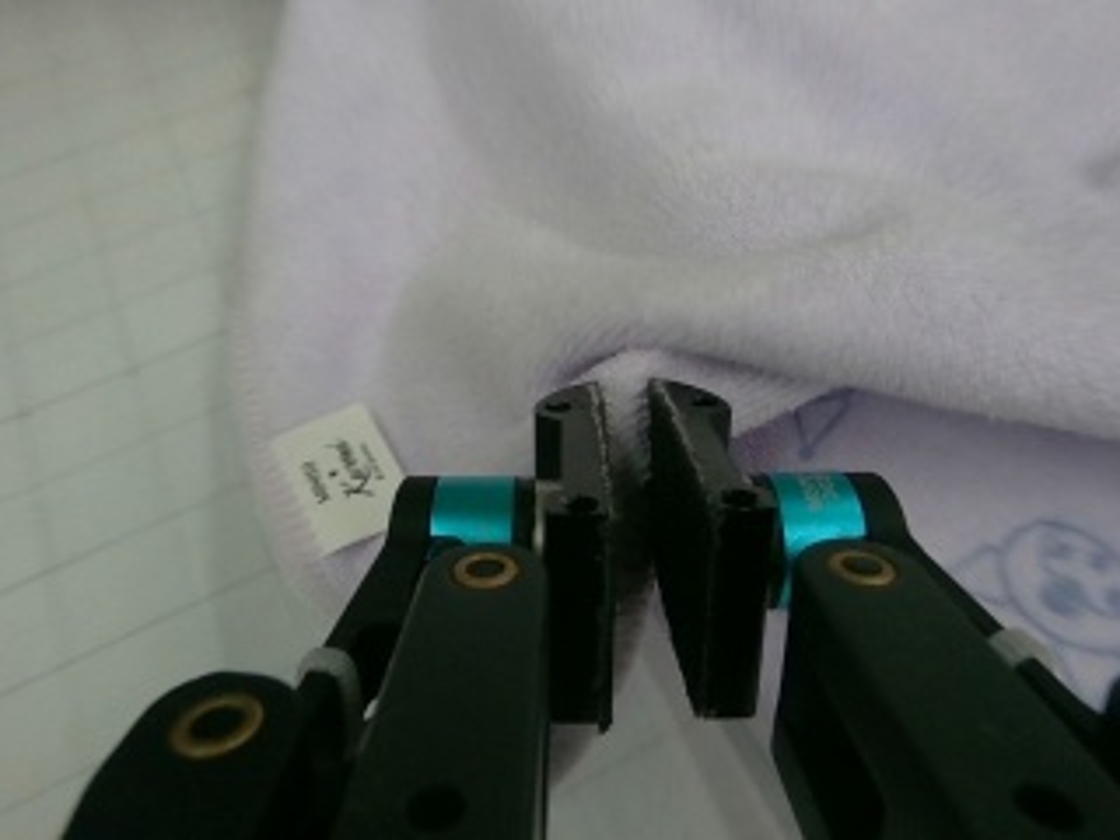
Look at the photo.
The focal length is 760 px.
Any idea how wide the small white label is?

1.7 centimetres

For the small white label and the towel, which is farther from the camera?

the towel

